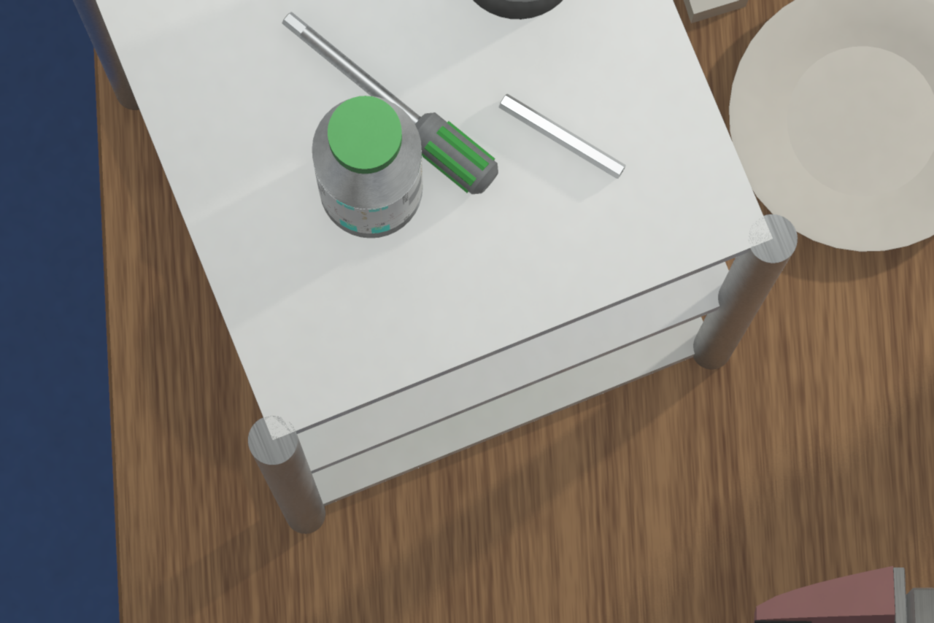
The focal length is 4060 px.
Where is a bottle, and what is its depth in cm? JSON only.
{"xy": [368, 166], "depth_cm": 163.8}
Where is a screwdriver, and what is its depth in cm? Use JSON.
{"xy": [430, 126], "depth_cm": 176.4}
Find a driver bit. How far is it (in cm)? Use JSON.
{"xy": [562, 136], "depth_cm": 177.6}
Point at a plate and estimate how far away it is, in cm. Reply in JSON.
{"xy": [841, 120], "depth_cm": 220.0}
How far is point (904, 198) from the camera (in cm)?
219.1
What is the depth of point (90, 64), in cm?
291.5
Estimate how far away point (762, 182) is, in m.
2.18
